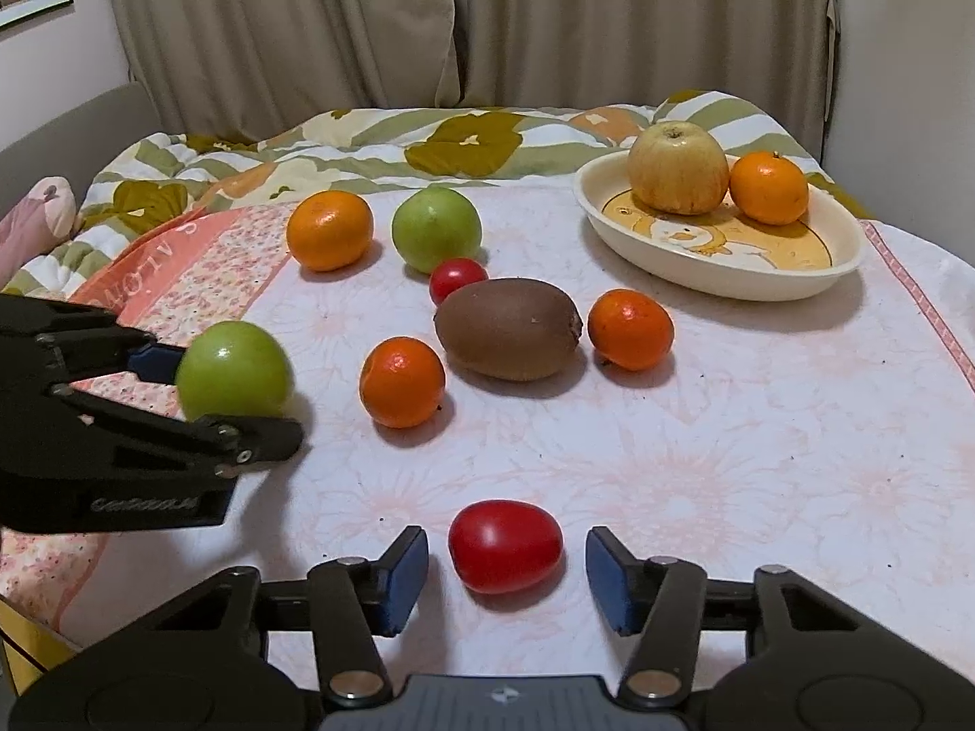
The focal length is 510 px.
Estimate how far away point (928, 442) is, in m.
0.183
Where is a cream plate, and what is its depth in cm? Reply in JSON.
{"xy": [787, 273], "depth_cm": 21.8}
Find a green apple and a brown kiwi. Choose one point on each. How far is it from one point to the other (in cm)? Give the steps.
Green apple: at (436, 225), depth ≈ 26.9 cm
Brown kiwi: at (504, 329), depth ≈ 20.7 cm
Gap across the image ≈ 8.1 cm
Depth gap = 26.9 - 20.7 = 6.2 cm
Total distance = √(gap across the image² + depth gap²) = √(8.1² + 6.2²) = 10.2 cm
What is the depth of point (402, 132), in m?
1.058
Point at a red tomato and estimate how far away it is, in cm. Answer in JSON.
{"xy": [504, 544], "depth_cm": 13.2}
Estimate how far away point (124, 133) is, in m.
1.055
